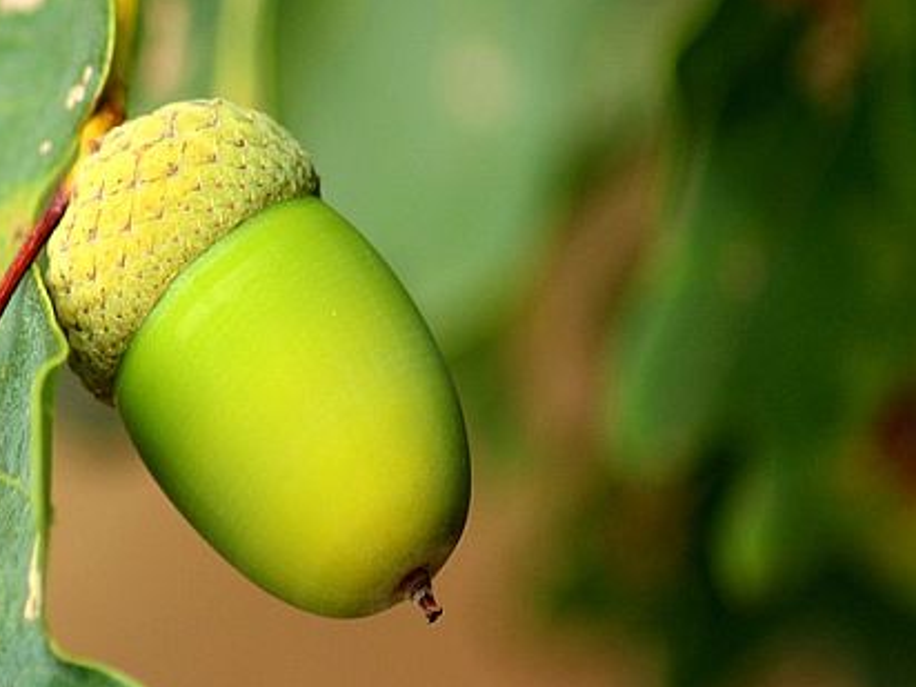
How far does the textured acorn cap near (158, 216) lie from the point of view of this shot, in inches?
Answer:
5.6
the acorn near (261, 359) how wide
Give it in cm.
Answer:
1.5
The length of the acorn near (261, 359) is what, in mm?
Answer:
28
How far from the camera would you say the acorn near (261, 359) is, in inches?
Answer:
5.4
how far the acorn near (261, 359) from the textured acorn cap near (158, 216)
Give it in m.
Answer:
0.011
